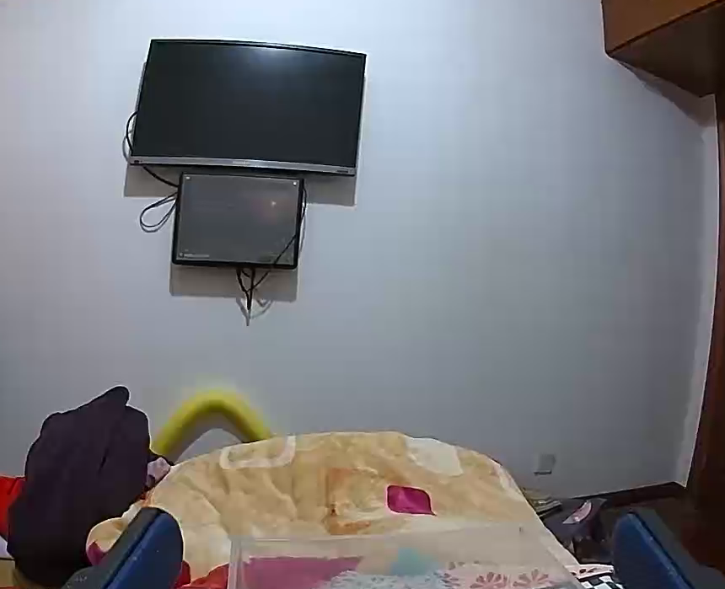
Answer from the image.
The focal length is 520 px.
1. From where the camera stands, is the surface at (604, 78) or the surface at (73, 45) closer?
The surface at (73, 45)
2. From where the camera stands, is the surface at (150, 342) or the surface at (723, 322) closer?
The surface at (150, 342)
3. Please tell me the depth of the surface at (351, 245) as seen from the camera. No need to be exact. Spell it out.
One hundred seventy-three centimetres
